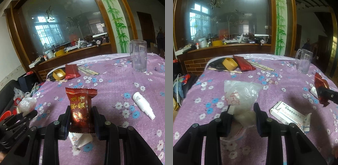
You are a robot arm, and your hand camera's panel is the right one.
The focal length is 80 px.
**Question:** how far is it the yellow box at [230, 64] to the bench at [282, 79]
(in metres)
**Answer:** 0.253 m

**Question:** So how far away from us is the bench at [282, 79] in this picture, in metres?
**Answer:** 0.329 m

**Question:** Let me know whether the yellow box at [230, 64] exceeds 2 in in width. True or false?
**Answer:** true

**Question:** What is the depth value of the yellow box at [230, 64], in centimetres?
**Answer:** 35.7 cm

